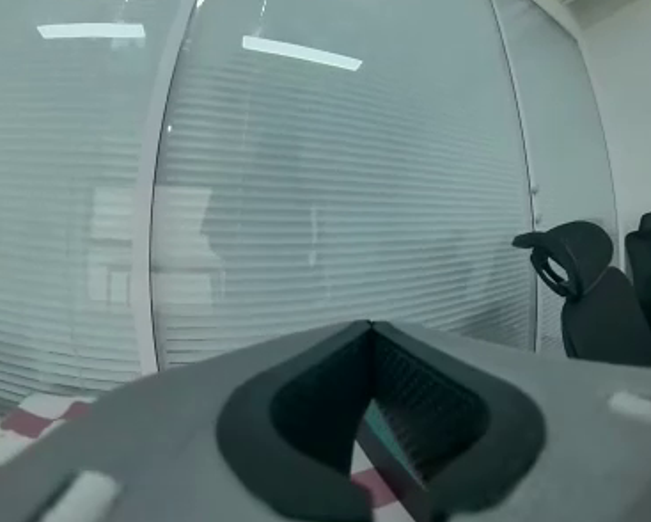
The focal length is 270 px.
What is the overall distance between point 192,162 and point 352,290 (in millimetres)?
387

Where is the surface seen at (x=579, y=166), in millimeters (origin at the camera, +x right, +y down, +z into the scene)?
(1177, -373, 858)

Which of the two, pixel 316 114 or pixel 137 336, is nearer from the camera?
pixel 137 336

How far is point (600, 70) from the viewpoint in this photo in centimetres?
91.2

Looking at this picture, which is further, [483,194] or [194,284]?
[483,194]

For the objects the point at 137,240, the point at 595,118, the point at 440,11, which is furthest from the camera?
the point at 595,118

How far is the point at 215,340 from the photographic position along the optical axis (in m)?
0.484

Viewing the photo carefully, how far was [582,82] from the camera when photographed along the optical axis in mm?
903

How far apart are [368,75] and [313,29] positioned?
17.1 cm

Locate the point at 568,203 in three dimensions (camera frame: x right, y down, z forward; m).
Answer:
(0.998, -0.181, 0.822)

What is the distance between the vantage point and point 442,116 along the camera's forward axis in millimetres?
586

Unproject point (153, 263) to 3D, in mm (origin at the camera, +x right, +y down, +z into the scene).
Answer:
(-294, 16, 439)

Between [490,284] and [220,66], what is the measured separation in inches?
33.47

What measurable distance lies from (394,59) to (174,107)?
52.6 centimetres

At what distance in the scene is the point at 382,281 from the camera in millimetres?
571

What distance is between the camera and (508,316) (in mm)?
713

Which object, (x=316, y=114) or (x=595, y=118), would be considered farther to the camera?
(x=595, y=118)

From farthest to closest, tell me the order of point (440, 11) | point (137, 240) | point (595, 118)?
point (595, 118) → point (440, 11) → point (137, 240)

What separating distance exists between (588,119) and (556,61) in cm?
40.0

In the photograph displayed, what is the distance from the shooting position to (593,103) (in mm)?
953

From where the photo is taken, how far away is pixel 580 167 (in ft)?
2.836

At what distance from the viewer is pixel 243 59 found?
43.3 cm

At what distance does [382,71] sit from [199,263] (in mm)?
580
